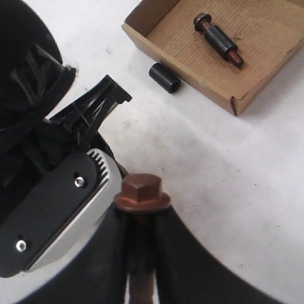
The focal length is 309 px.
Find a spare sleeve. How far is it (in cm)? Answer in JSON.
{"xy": [164, 77], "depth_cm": 32.2}
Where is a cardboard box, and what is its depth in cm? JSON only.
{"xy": [211, 89], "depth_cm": 27.3}
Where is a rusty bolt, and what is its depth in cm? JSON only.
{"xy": [141, 195], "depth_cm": 10.4}
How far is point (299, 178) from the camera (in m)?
0.262
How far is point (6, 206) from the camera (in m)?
0.184
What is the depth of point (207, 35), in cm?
32.1
